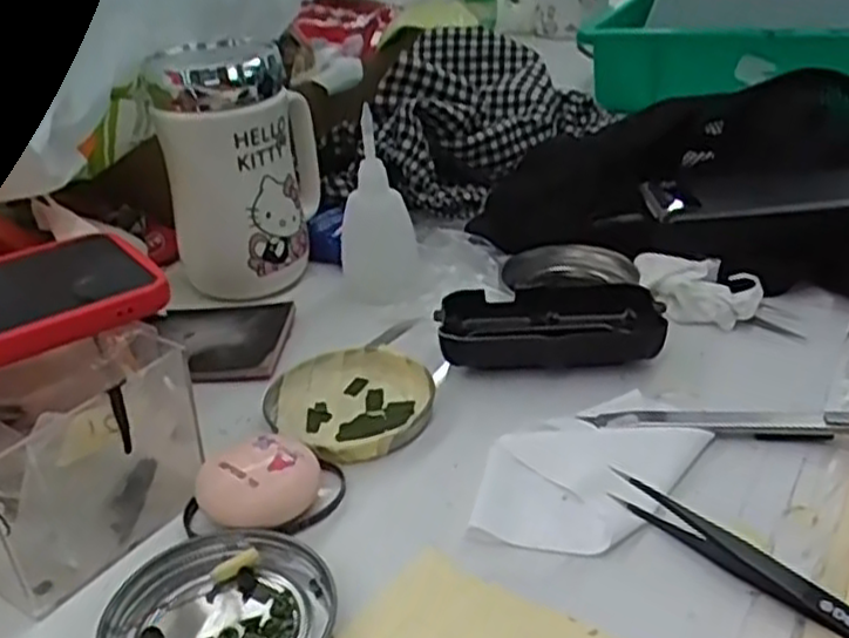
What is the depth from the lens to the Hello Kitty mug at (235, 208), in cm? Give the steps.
Edges: (233, 108), (262, 298)
Real span across the view ≈ 11.5 cm
Span in pixels = √((262 - 233)² + (298 - 108)²) = 192 px
Focal length ≈ 850 px
Distance = focal length × real span / span in pixels = 850 × 11.5 / 192 = 50.9 cm
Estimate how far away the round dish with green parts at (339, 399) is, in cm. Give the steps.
Edges: (263, 415), (436, 388)
Real span across the view ≈ 8.3 cm
Span in pixels = √((436 - 263)² + (415 - 388)²) = 175 px
Distance = focal length × real span / span in pixels = 850 × 8.3 / 175 = 40.3 cm
